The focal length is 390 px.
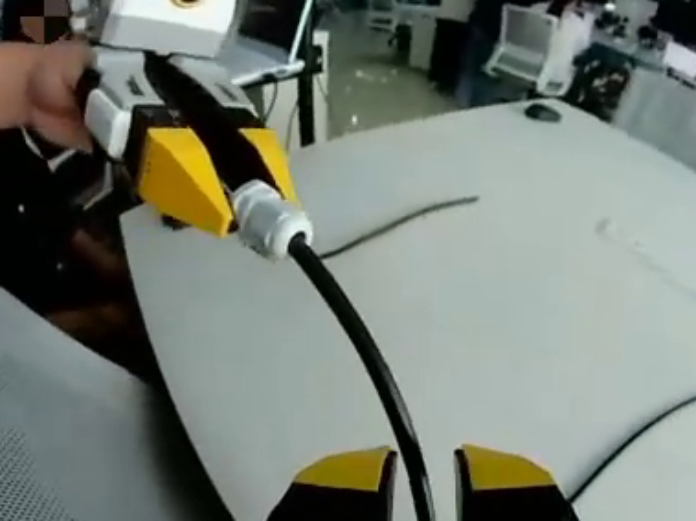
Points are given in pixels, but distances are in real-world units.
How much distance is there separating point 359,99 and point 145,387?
322.7cm

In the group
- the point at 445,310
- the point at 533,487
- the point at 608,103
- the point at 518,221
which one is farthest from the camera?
the point at 608,103

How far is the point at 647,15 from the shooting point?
86.78 inches

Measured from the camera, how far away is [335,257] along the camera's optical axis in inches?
17.42

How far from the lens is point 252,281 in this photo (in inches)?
16.29

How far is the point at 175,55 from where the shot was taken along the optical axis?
17.8 centimetres

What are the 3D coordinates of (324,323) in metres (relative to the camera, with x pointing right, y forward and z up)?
(-0.024, 0.370, -0.060)

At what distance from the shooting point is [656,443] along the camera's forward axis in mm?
241

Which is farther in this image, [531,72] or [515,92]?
[515,92]

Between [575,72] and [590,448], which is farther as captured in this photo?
[575,72]

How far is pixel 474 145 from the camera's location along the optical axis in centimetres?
68.8

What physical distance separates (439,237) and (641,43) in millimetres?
3665

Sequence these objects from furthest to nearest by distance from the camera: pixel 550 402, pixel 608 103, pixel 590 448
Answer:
pixel 608 103
pixel 550 402
pixel 590 448

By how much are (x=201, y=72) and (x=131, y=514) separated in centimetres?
29.7

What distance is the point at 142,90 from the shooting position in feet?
0.464

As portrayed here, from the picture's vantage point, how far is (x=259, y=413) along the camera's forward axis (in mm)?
297

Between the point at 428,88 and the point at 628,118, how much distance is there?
2961 mm

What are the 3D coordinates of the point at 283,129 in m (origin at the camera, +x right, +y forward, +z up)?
(-0.365, 2.018, 0.707)

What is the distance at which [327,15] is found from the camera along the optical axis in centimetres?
442.9

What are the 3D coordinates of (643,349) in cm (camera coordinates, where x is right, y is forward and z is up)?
(31.5, 32.3, -9.9)

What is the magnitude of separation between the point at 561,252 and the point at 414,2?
191.79 inches

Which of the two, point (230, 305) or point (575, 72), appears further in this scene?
point (575, 72)

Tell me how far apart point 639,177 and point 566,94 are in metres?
2.255
